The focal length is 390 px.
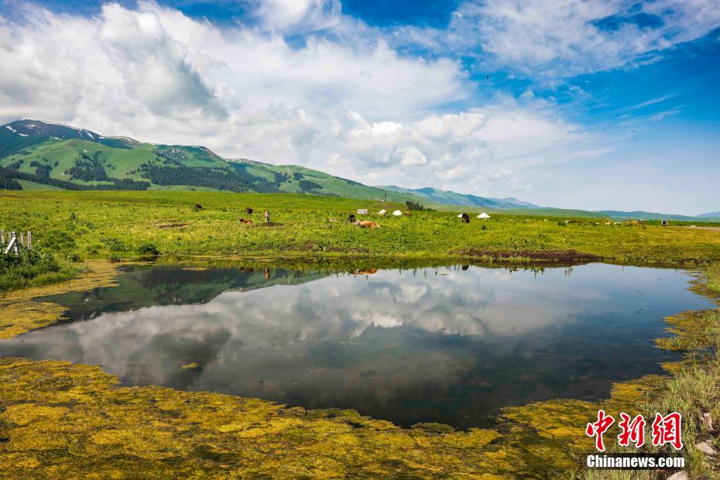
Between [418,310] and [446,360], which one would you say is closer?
[446,360]

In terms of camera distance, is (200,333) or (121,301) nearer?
(200,333)

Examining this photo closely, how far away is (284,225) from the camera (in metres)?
63.4

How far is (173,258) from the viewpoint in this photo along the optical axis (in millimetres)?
43344

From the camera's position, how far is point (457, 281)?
32.3 metres

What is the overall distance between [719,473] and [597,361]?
8488 mm

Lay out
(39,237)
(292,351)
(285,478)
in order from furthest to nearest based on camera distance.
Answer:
(39,237)
(292,351)
(285,478)

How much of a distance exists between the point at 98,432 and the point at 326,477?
6.04 m

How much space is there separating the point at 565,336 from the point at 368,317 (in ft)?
32.0

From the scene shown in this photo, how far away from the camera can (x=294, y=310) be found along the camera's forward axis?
22594 mm

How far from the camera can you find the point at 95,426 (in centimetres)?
1005

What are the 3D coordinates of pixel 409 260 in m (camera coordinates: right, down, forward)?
(5.71, 2.35, 44.72)

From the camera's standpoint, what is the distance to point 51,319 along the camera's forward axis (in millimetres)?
19859

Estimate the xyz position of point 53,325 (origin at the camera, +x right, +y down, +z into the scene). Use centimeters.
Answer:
(-1483, 413, 1889)

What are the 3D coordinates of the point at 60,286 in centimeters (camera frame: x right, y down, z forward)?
(-2114, 331, 2762)

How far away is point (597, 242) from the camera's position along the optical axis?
185 ft

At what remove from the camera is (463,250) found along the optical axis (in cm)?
5003

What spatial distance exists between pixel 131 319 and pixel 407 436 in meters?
16.7

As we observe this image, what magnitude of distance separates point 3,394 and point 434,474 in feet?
41.9

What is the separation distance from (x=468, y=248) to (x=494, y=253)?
3748 millimetres

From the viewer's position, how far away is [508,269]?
39500 mm

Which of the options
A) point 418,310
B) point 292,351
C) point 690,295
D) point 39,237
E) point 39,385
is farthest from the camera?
point 39,237

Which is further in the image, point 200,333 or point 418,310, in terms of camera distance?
point 418,310
